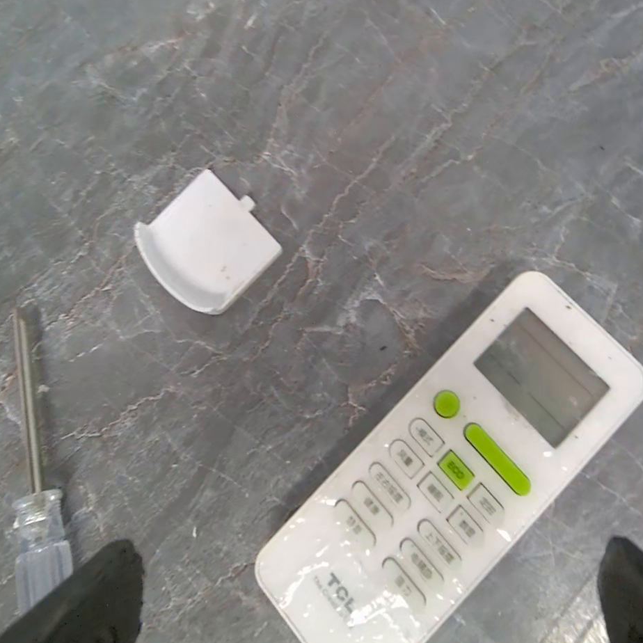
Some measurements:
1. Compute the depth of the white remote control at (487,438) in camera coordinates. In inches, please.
~6.1 inches.
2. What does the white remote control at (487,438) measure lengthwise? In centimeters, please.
~13.8 centimeters.
